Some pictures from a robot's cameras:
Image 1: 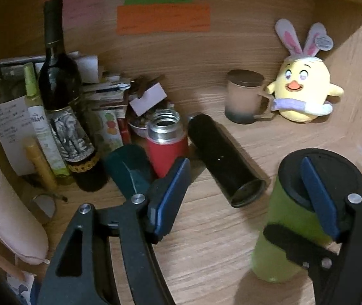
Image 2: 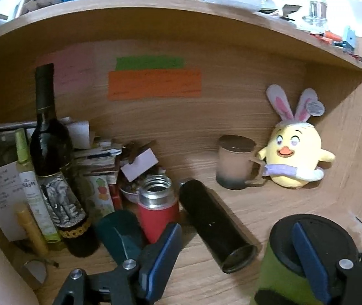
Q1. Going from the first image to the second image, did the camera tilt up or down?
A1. up

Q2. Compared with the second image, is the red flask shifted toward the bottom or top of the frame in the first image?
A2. top

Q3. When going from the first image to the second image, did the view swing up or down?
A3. up

